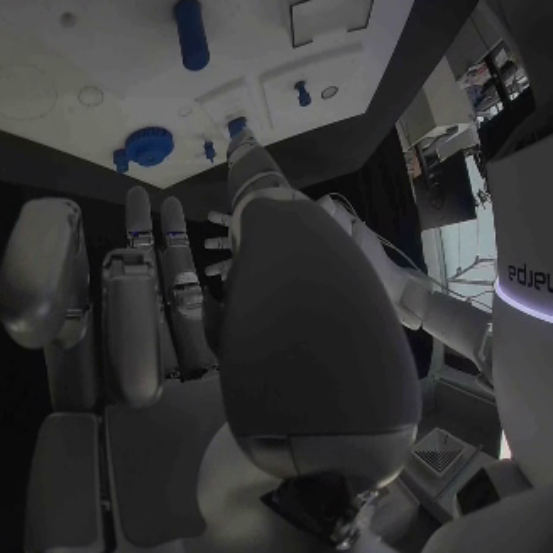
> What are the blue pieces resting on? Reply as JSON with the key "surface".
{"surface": "white board"}
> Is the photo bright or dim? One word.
Dim
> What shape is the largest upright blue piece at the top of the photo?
A cylinder
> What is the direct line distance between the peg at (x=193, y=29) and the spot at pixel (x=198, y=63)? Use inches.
0.7 inches
